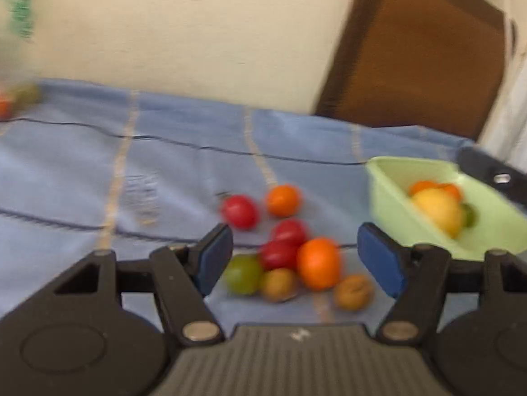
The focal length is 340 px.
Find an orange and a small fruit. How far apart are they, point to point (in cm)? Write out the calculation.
Orange: pixel (318, 258), depth ≈ 22.8 cm
Small fruit: pixel (353, 293), depth ≈ 21.9 cm
Gap across the image ≈ 3.4 cm
Depth gap = 22.8 − 21.9 = 0.9 cm
Distance = √(gap across the image² + depth gap²) = √(3.4² + 0.9²) = 3.5 cm
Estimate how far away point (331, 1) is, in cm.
43.9
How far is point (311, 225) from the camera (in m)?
0.31
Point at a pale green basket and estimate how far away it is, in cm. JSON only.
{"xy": [501, 225], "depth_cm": 35.4}
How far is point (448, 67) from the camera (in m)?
0.53
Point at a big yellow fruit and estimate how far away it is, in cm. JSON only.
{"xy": [439, 205], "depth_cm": 29.6}
